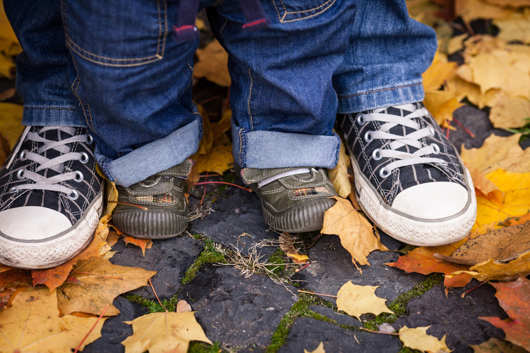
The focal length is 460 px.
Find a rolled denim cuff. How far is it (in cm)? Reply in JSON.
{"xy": [283, 149], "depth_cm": 46.2}
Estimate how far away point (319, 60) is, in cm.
43.2
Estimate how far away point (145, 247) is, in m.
0.454
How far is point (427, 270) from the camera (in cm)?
42.5
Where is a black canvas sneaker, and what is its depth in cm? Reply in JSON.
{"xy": [409, 175], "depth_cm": 45.1}
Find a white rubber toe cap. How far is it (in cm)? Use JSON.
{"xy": [432, 200], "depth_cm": 42.8}
